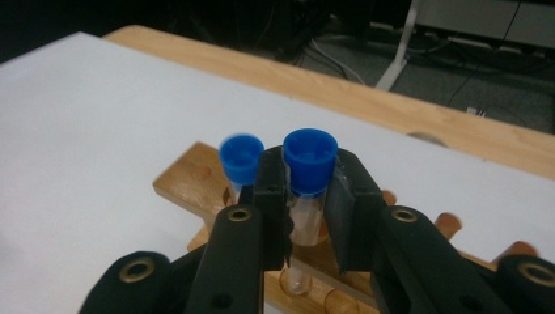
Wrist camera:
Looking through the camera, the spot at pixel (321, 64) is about 1.611m away.
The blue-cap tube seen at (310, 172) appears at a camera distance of 0.076m.
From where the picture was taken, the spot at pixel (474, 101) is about 1.345m away.
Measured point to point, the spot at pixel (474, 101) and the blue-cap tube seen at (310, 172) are 1.600m apart.
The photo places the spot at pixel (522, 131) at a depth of 0.312m.
